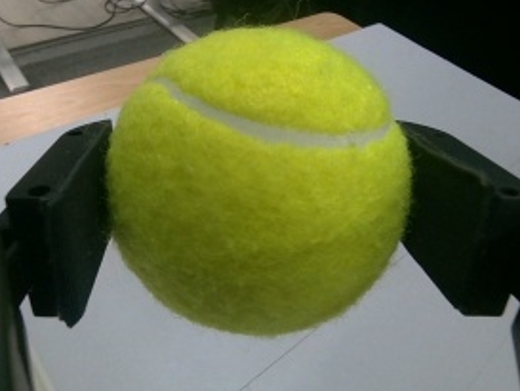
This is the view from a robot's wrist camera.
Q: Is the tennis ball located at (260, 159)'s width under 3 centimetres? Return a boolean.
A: false
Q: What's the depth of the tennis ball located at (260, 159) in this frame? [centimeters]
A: 7.5 centimetres
